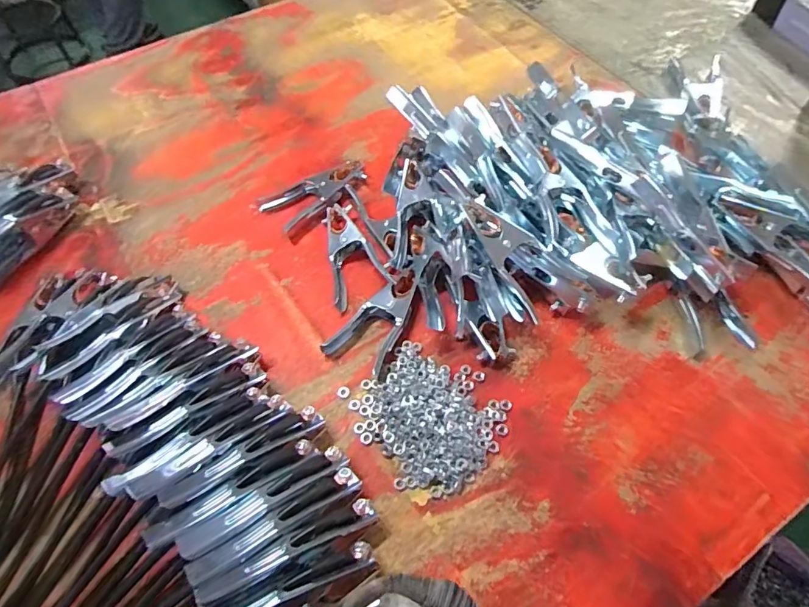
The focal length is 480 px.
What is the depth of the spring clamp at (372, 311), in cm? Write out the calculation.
Opposite edges: (326, 356), (413, 271)
Real span ~ 15.2 cm
Span in pixels = sqrt((413 - 326)**2 + (356 - 271)**2) = 122 px
Depth = focal length * real span / span in pixels = 480 * 15.2 / 122 = 59.8 cm
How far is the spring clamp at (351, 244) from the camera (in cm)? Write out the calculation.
Opposite edges: (340, 206), (387, 283)
Real span ~ 12.2 cm
Span in pixels = sqrt((387 - 340)**2 + (283 - 206)**2) = 90 px
Depth = focal length * real span / span in pixels = 480 * 12.2 / 90 = 65.1 cm
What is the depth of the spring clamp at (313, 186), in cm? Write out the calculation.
Opposite edges: (262, 212), (362, 166)
Real span ~ 16.4 cm
Span in pixels = sqrt((362 - 262)**2 + (212 - 166)**2) = 110 px
Depth = focal length * real span / span in pixels = 480 * 16.4 / 110 = 71.6 cm
